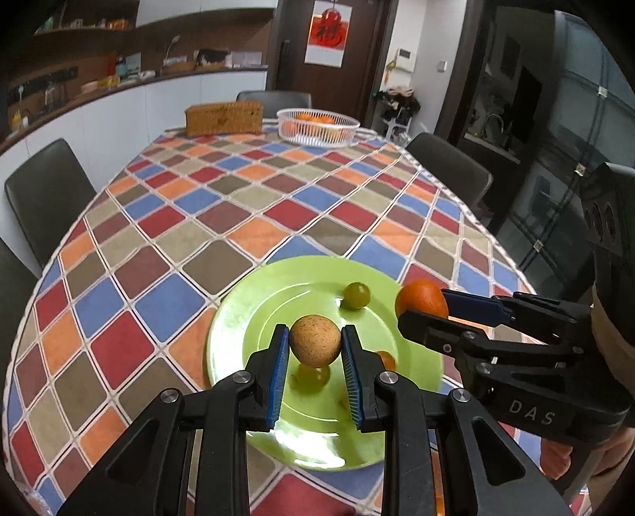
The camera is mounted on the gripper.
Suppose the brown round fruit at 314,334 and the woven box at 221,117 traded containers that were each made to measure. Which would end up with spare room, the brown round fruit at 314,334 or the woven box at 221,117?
The brown round fruit.
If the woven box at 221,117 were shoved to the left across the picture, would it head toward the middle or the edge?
The edge.
